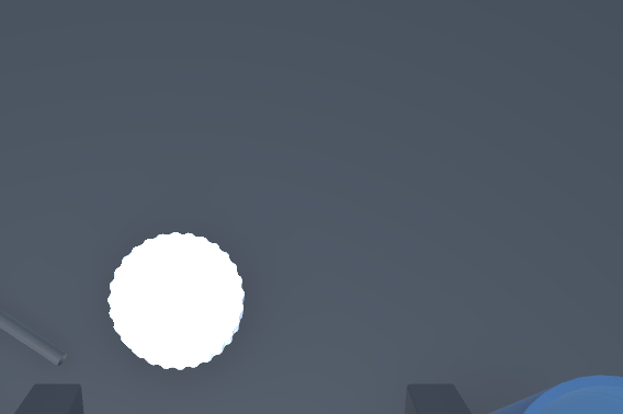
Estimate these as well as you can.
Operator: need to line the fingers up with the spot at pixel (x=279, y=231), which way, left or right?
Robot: Right, judging by the image.
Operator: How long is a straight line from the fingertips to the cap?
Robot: About 5.9 in from the cap.
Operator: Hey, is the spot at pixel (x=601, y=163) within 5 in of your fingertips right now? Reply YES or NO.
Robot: NO
